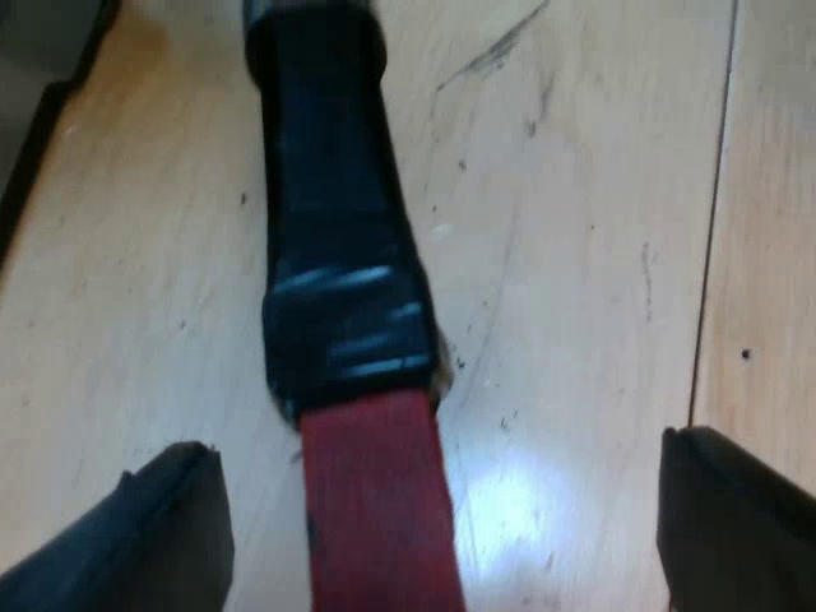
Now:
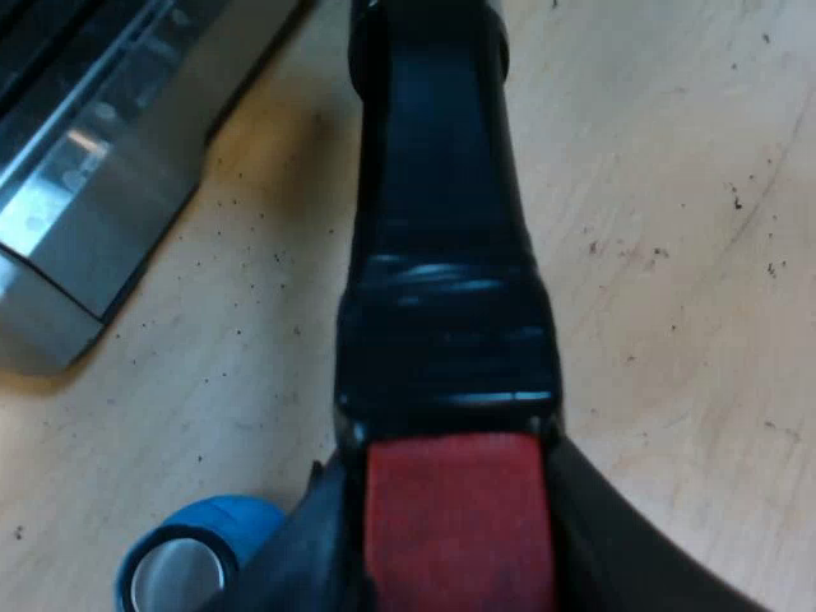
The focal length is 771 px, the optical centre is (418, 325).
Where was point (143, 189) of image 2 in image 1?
out of view
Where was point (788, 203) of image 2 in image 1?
[511, 344]
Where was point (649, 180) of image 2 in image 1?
hidden
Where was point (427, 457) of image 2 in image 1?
moved
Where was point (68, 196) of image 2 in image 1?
out of view
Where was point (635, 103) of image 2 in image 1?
hidden
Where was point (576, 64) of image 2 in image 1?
hidden
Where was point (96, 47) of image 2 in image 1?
out of view
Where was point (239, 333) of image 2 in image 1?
out of view
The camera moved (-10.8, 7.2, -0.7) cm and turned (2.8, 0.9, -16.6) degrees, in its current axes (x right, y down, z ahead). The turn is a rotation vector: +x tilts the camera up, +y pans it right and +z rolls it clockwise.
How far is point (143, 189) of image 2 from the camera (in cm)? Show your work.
Same point in image 1: out of view, so can't triangulate
Depth ≈ 22.2 cm
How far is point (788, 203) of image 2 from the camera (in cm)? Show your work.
Same point in image 1: (511, 344)
Lens distortion: small
With the camera's turn undone = (511, 344) rotated by (-2.8, -0.9, 16.6) degrees = (484, 405)
Shift in x = 484 - 788 = -304 px
Pixels from centre = 484 - 418 = 66 px
Depth = (focal length · move right - pixels from centre · move ahead) / shift = (771 · (-10.8) - 66 · (-0.7)) / (-304) = (-8326.8 - (-46.2)) / (-304) = -8280.6 / (-304) = 27.2 cm
